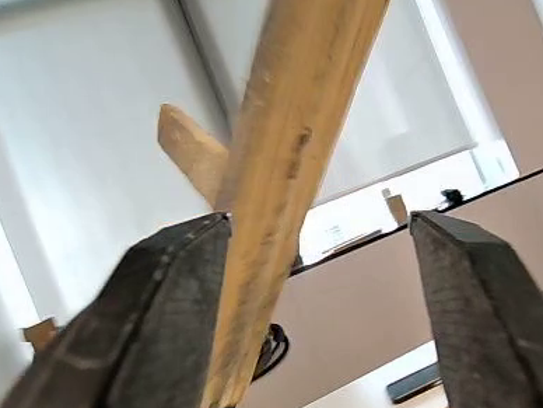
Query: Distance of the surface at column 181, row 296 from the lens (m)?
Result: 0.074m.
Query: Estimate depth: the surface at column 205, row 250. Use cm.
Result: 8.5cm.
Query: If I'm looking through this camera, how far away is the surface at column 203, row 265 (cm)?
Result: 8.4cm.
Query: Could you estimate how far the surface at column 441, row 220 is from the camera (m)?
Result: 0.086m.
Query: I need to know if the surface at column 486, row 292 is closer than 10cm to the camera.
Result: Yes.
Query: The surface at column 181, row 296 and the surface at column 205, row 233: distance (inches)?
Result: 0.6in.
